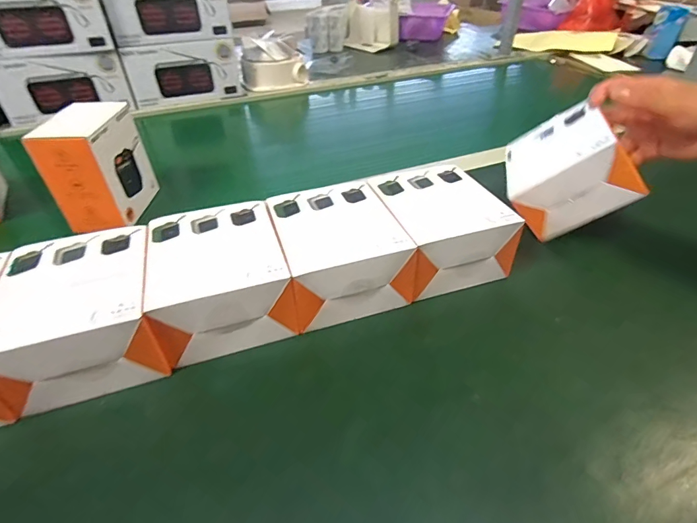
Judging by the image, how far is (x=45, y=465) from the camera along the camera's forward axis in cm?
24.2

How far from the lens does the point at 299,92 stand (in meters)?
0.81

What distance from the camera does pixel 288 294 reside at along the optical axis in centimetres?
28.9

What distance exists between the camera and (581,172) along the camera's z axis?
350 mm

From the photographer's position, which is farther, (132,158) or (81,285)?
(132,158)

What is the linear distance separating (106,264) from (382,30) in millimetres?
1011

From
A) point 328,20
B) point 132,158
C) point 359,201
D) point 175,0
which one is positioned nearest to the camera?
point 359,201

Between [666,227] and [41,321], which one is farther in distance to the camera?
[666,227]

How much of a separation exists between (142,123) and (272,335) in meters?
0.62

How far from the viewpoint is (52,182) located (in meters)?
0.40

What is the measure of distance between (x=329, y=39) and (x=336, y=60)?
0.12 metres

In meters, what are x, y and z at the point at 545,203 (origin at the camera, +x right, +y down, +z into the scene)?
(0.188, -0.056, 0.377)

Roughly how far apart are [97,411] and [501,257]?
332 mm

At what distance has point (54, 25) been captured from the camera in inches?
23.75

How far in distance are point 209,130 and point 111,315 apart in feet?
2.08

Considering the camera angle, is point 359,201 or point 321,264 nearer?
point 321,264

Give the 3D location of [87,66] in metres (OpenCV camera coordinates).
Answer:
(-0.427, -0.319, 0.648)

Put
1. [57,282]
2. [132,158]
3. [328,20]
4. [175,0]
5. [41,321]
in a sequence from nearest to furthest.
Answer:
[41,321]
[57,282]
[132,158]
[175,0]
[328,20]

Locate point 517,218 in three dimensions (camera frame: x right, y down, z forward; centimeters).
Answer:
(14.0, -3.5, 32.9)

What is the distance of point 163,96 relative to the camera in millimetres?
721

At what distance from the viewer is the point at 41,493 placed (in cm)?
22.8

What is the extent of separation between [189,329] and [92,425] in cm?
8.6

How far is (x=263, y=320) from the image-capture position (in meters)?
0.30
